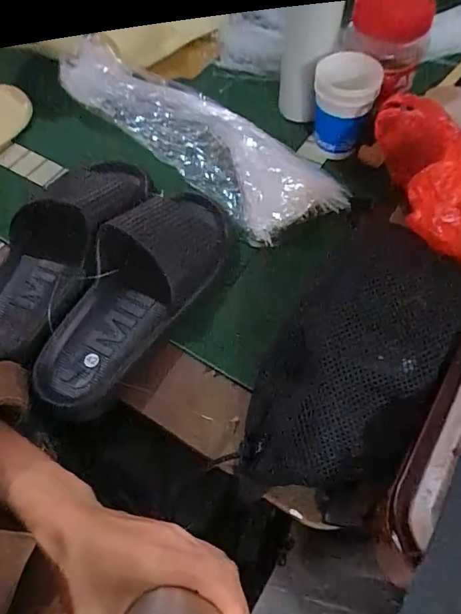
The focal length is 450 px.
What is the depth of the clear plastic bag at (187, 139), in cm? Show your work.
Edge pixels: (86, 35), (336, 212)
True size parallel to the image plane ≈ 37.4 cm
Apparent size = √((336 - 86)² + (212 - 35)²) = 306 px
Distance from the camera = focal length · true size / apparent size = 450 · 37.4 / 306 = 55.0 cm
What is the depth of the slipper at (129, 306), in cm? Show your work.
Edge pixels: (205, 199), (41, 400)
True size parallel to the image plane ≈ 25.1 cm
Apparent size = √((205 - 41)² + (400 - 199)²) = 259 px
Distance from the camera = focal length · true size / apparent size = 450 · 25.1 / 259 = 43.6 cm
